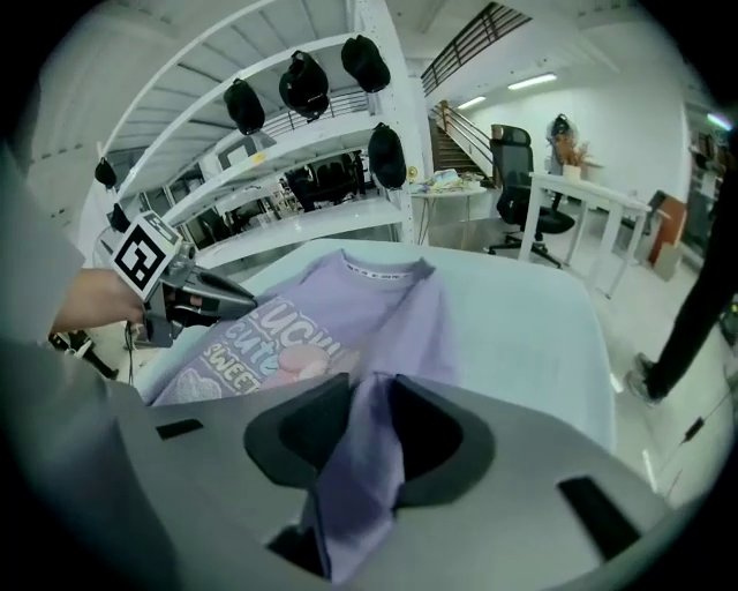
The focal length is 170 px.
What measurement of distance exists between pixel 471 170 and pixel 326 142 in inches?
153.91

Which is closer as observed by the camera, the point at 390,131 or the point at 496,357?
the point at 496,357

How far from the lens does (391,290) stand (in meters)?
0.227

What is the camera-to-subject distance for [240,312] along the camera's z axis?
20.1 centimetres

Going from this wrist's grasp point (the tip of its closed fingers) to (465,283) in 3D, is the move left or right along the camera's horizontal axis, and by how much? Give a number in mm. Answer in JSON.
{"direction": "right", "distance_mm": 136}

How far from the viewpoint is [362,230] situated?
4.692ft

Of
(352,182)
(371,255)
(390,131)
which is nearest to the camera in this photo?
(371,255)

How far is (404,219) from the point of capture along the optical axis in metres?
0.796

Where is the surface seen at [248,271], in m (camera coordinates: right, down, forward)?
(-1.298, -0.209, 1.626)

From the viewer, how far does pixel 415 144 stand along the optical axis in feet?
2.889

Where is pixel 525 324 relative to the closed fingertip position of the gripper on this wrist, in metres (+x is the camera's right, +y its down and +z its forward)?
(0.173, -0.017, 0.042)

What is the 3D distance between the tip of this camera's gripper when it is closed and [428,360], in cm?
6.6

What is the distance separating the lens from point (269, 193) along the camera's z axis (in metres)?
1.854

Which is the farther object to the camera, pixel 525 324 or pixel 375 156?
pixel 375 156

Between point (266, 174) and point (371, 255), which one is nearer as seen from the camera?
point (371, 255)

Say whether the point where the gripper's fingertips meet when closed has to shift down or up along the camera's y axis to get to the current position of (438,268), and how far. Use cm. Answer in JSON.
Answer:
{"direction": "up", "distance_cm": 8.9}

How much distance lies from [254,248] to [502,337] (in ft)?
3.548

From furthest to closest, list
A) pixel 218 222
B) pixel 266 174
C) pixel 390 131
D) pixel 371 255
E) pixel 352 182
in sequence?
pixel 218 222 > pixel 352 182 > pixel 266 174 > pixel 390 131 > pixel 371 255

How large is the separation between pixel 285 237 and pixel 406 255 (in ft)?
2.489

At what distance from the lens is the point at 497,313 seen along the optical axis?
0.170 metres

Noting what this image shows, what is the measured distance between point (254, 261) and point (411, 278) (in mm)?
1885

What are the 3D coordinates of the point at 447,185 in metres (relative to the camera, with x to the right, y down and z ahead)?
(0.394, -0.541, 0.765)

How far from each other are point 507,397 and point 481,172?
15.055ft

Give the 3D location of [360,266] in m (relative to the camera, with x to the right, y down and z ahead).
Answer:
(-0.017, -0.042, 0.283)

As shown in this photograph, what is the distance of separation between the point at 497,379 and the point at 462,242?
5.539 feet

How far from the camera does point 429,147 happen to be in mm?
2369

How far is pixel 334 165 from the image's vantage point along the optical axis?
176.6 cm
